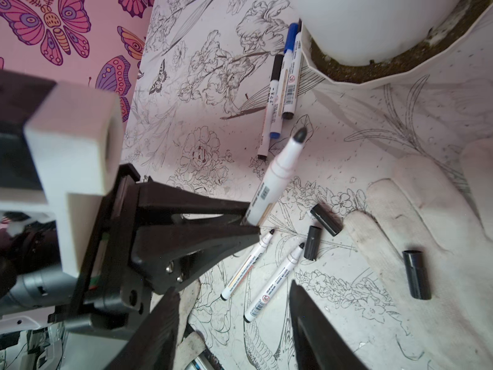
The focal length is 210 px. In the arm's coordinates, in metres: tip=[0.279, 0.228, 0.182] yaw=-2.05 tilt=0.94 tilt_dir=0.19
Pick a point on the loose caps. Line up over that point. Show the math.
Loose caps: pixel (417, 274)
Going straight down, the gripper lands at: (335, 258)
Offset right in the image ≈ 0.065 m
Offset up in the image ≈ -0.006 m
Image right, in the arm's axes = (cos(yaw), sin(yaw)) = (cos(-2.05), sin(-2.05)) = (-0.461, -0.887)
Image up, in the arm's axes = (-sin(yaw), cos(yaw)) = (0.887, -0.461)
Move = offset right × image right + offset up × image up = 0.065 × (-0.461, -0.887) + (-0.006) × (0.887, -0.461) = (-0.035, -0.055) m
Target = tip + move = (0.279, 0.228) + (-0.035, -0.055) = (0.244, 0.173) m
Length of the move = √((-0.035)² + (-0.055)²) = 0.065 m
Lined up before the move (within 0.02 m)? 0.065 ≥ 0.02, so no
